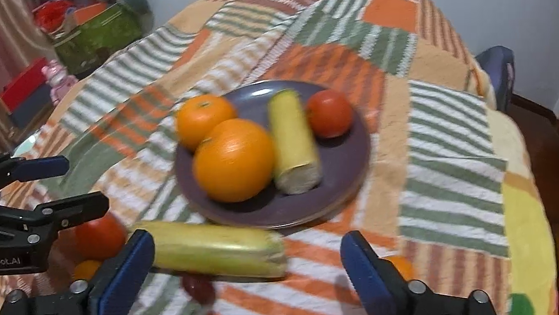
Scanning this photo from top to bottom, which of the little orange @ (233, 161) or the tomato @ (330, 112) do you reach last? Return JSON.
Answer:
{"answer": "the little orange"}
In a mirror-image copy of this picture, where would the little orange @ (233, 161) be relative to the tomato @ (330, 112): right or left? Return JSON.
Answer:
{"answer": "right"}
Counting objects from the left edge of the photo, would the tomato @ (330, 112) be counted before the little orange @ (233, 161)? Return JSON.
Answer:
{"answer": "no"}
